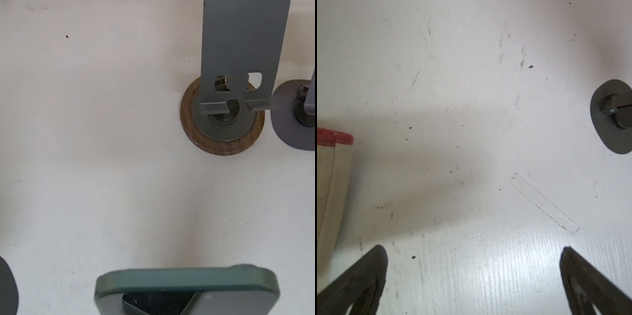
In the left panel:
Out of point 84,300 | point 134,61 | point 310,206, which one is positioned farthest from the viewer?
point 134,61

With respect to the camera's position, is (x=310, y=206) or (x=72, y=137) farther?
(x=72, y=137)

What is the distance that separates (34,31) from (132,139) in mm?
184

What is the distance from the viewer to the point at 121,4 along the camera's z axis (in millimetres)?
386

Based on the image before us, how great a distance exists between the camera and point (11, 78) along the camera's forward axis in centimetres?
35.5

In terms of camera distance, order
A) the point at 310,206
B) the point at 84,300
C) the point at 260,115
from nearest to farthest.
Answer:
the point at 84,300 → the point at 310,206 → the point at 260,115

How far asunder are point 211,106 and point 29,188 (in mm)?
200

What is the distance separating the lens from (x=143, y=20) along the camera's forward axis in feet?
1.239

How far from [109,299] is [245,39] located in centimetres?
21.1

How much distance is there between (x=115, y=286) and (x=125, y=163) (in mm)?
216

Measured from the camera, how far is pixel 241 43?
243mm

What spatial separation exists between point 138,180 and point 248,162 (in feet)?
0.392

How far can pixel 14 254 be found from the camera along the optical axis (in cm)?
29.0

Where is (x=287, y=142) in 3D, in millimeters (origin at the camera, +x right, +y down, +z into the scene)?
(144, -15, 320)

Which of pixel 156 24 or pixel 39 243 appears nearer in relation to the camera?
pixel 39 243

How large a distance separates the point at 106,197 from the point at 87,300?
93 mm

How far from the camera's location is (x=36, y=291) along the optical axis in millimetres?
279

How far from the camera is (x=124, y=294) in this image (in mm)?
106

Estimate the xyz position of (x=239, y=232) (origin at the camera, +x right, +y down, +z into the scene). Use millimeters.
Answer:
(83, 70, 291)

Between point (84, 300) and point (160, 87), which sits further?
point (160, 87)

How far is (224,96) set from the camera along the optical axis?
269 mm

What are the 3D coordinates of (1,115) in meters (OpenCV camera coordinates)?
(-0.172, -0.043, 0.339)

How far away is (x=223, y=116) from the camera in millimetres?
320
